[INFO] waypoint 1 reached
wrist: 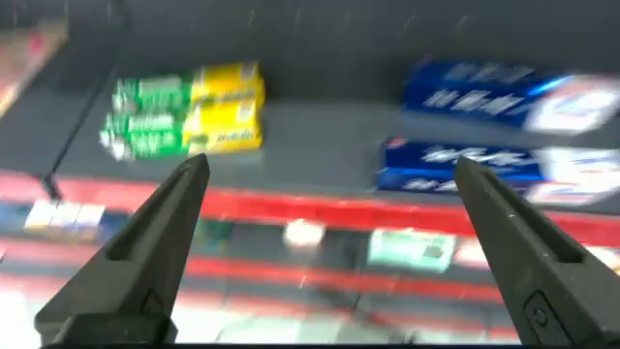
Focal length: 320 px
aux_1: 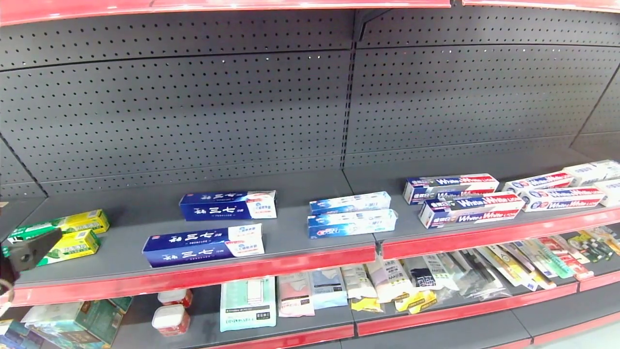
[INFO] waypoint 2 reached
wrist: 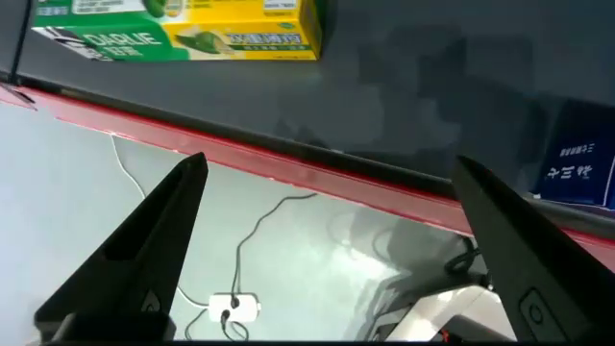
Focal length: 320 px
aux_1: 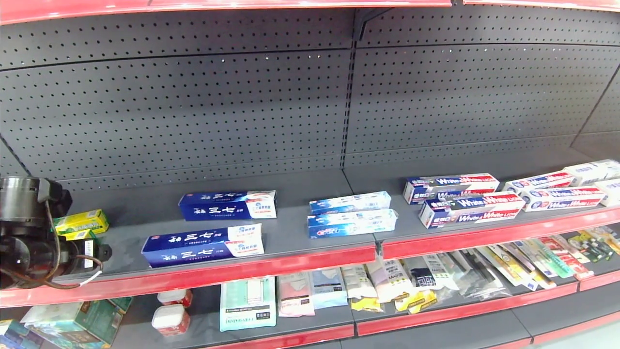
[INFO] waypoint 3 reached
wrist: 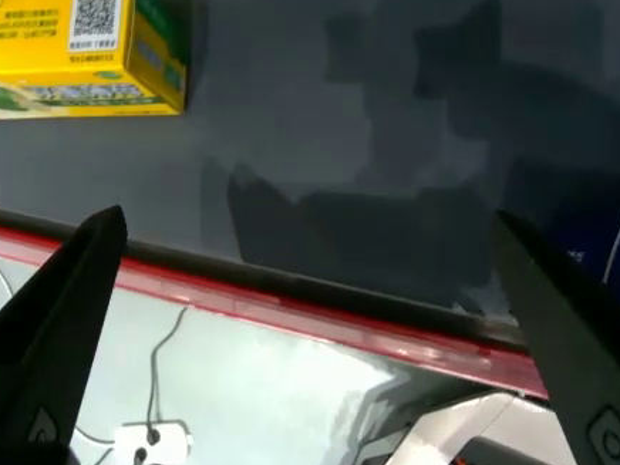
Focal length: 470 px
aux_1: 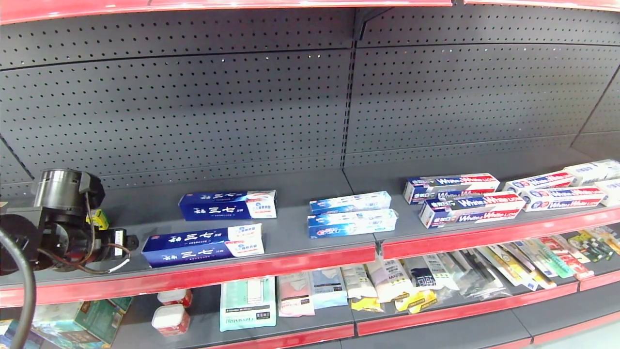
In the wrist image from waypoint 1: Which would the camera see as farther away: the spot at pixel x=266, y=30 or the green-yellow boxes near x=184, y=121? The spot at pixel x=266, y=30, I'd say.
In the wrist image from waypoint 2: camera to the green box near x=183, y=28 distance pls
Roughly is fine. 183 mm or so.
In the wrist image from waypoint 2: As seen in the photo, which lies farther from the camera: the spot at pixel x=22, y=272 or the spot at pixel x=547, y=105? Looks like the spot at pixel x=22, y=272.
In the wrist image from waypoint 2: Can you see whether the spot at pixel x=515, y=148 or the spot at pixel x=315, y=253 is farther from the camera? The spot at pixel x=315, y=253, it's more distant.
